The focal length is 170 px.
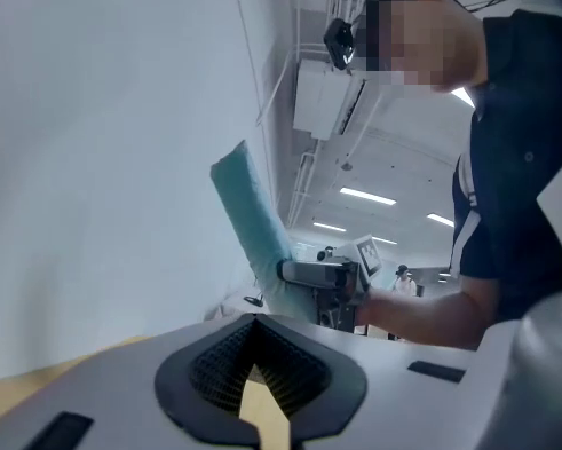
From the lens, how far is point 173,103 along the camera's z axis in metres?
0.39

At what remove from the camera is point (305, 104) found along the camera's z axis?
1.77 meters

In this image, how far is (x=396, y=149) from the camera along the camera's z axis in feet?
9.43

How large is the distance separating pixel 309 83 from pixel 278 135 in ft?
3.04

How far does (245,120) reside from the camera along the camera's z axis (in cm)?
97.6

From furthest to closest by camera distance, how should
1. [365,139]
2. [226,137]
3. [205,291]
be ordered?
[365,139] → [205,291] → [226,137]

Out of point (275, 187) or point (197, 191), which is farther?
point (275, 187)

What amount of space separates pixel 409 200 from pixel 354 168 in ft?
6.52

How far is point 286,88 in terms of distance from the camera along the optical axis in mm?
1867

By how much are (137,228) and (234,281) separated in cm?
130.0

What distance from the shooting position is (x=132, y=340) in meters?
0.36

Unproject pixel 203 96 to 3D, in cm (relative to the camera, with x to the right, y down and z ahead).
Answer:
(-26.7, -47.5, 50.8)

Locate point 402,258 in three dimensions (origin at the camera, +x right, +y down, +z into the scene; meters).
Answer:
(4.254, 1.117, 5.531)

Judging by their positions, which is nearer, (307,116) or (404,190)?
(307,116)

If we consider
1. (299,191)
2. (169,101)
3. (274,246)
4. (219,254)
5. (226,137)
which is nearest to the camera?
(274,246)

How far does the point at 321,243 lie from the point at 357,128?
12.233 feet

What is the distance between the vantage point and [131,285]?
1.211ft

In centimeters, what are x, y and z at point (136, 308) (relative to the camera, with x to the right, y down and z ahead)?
(-44.3, 26.6, 39.6)

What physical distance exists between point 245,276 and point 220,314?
109.4cm

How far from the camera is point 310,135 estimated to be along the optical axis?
9.805 feet

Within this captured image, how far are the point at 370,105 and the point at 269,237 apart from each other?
2.90 metres

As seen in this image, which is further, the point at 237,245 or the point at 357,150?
the point at 357,150

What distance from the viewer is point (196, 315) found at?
856 mm
